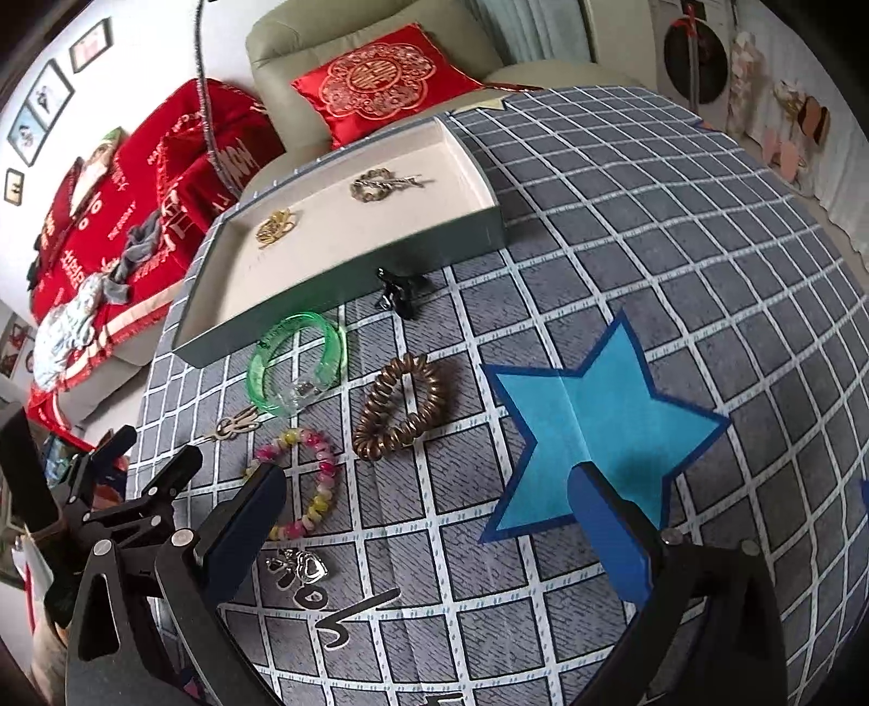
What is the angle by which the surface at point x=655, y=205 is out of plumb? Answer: 90°
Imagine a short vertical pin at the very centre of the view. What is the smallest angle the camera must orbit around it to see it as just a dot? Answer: 35°
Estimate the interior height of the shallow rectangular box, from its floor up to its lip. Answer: 0.03 m
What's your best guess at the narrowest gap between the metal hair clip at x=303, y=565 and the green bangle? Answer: 0.08 m
